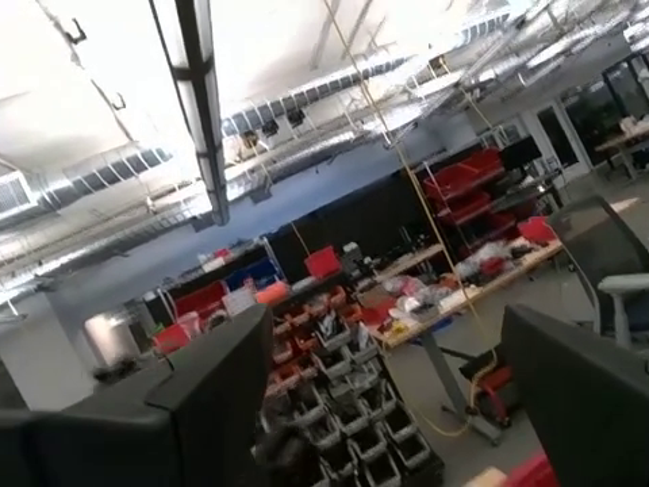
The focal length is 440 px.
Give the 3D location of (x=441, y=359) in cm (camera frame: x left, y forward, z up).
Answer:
(-70.0, 256.9, -68.9)

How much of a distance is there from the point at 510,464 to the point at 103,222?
444.5cm

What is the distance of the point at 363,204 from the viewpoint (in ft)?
16.36

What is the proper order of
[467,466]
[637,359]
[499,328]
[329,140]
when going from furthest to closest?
[329,140] > [499,328] > [467,466] > [637,359]

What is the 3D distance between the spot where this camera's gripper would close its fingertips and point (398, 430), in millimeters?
2323

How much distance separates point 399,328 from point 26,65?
2.71m

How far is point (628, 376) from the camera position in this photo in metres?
0.07

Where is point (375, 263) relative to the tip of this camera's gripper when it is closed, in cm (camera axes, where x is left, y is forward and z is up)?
(-53.6, 458.5, -19.1)

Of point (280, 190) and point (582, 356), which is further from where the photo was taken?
point (280, 190)

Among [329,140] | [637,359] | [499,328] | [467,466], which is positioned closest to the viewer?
[637,359]

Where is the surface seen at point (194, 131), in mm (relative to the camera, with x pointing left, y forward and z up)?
(788, 2681, 677)

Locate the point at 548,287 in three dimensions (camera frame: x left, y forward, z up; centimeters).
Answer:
(-210.5, 399.3, -41.2)

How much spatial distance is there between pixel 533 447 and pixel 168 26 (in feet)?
7.95

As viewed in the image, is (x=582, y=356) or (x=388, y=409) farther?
(x=388, y=409)

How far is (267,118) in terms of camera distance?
417.3 cm

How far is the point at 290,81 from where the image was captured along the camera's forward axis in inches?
160.57

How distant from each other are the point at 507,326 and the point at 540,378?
0.058 ft

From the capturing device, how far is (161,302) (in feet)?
14.60

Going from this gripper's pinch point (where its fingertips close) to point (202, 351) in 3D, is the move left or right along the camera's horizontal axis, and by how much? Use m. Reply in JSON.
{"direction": "left", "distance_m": 0.037}

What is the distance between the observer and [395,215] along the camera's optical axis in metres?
4.99

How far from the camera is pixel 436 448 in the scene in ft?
7.98

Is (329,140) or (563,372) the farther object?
(329,140)

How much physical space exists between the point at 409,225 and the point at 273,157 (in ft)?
5.57

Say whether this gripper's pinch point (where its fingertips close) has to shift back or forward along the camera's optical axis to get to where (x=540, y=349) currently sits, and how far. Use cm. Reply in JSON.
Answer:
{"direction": "back", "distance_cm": 2.3}

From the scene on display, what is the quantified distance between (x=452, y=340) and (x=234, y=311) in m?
2.42

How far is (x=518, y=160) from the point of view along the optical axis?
4.40m

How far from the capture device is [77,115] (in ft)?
11.09
